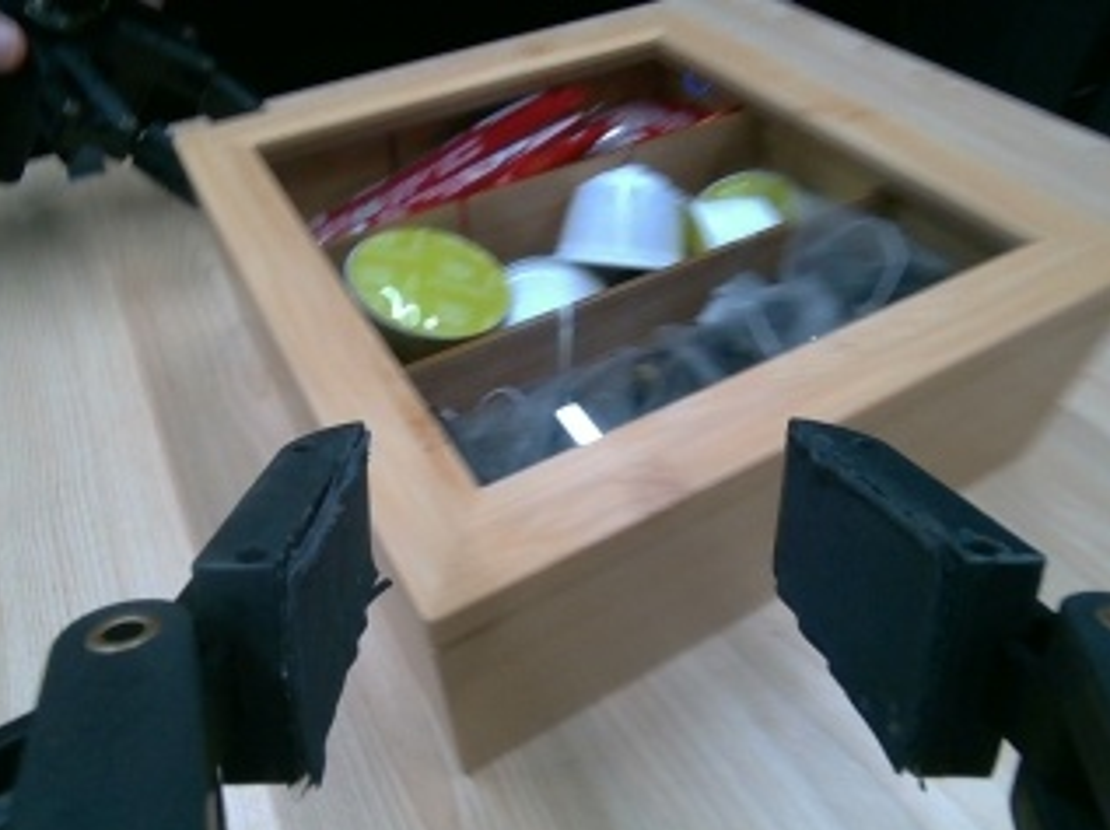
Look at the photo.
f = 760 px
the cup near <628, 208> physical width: 4 cm.
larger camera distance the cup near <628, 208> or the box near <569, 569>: The cup.
